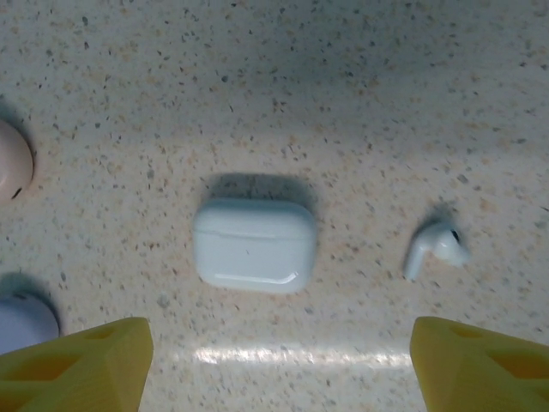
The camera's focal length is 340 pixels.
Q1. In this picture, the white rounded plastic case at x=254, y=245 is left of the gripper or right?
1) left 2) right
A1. 1)

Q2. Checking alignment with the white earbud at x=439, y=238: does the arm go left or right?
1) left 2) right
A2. 2)

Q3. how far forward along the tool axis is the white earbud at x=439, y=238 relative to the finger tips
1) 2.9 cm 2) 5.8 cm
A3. 2)

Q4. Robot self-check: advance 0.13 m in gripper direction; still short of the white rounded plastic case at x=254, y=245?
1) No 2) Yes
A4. 1)

